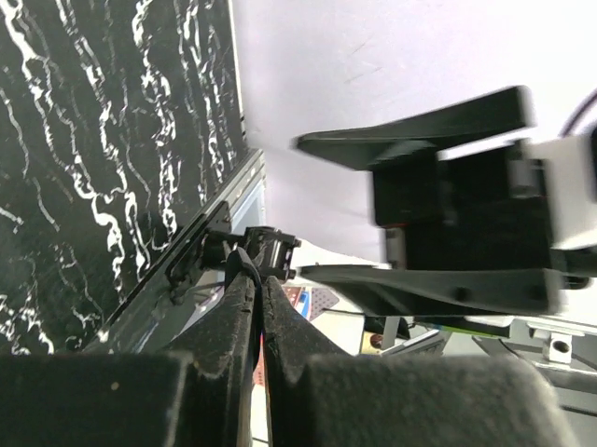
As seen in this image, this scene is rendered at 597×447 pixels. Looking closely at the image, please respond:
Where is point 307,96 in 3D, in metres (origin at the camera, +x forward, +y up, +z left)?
(0.742, 0.232, -0.015)

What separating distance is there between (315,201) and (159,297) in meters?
0.440

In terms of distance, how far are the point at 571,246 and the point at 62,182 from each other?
1.247 ft

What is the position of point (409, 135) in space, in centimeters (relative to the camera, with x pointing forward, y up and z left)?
(22.7, 4.8, -6.0)

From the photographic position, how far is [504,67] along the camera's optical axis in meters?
0.633

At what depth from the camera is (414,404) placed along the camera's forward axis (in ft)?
0.106

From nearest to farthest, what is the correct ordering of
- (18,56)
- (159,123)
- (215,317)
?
(215,317), (18,56), (159,123)

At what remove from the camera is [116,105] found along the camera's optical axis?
0.398 meters

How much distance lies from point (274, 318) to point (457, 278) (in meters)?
0.151

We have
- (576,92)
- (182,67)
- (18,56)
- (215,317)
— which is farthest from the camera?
(576,92)

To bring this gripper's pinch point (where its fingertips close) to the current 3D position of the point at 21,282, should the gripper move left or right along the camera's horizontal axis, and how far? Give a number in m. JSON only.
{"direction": "left", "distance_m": 0.212}

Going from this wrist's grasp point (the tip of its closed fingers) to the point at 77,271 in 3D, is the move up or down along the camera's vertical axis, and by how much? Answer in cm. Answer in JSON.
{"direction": "down", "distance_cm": 2.8}

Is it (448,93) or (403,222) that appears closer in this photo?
(403,222)

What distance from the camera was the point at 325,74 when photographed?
0.711m

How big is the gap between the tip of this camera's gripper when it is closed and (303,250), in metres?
0.433

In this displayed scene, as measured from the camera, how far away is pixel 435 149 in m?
0.242

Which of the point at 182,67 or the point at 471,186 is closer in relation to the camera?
the point at 471,186

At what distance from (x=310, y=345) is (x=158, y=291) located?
19.03 inches

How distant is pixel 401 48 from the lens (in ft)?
2.156

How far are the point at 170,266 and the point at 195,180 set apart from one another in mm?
133

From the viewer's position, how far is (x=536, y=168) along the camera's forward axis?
0.768 ft

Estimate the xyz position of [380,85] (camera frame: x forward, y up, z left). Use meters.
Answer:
(0.697, 0.234, -0.137)

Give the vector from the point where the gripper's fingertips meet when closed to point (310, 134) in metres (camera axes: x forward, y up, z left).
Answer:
(0.072, 0.067, -0.021)

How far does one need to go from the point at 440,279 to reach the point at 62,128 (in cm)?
32.2

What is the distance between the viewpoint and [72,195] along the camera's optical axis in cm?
35.4

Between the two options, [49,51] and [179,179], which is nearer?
[49,51]

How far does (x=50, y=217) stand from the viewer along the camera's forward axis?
1.093 feet
